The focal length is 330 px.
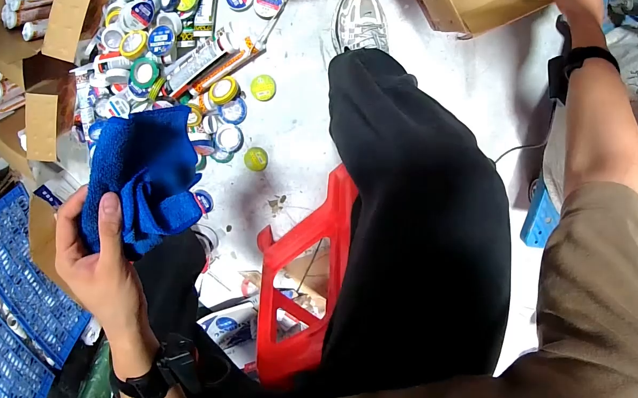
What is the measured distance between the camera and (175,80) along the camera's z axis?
0.67 m

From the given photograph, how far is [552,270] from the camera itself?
0.692 feet

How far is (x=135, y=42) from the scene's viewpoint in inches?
23.15

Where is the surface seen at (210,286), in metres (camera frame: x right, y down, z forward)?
(-0.381, 0.300, 1.074)

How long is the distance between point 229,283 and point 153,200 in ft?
2.88

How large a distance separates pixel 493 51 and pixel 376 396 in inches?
29.77

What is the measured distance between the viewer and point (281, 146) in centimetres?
82.0

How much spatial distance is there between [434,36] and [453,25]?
22.3cm

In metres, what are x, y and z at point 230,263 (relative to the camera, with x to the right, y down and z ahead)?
(-0.290, 0.206, 1.034)

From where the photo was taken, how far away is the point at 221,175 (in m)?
0.87

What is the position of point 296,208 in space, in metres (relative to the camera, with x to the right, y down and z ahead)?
(-0.061, 0.027, 0.906)

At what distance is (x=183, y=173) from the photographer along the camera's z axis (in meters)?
0.29

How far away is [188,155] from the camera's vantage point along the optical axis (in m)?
0.32

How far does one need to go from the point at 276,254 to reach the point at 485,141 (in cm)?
60.1

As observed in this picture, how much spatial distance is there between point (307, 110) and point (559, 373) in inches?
28.69

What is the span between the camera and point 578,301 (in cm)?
17.0

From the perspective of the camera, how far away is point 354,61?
0.47 meters
